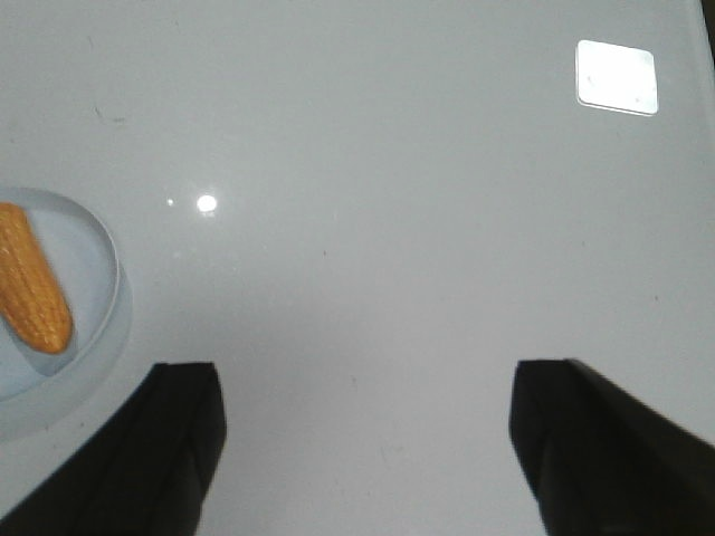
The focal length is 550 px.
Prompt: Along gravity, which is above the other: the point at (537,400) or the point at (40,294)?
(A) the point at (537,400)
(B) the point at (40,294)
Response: (A)

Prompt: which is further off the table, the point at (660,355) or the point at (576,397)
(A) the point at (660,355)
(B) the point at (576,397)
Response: (B)

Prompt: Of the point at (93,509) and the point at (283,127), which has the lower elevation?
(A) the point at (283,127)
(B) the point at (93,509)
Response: (A)

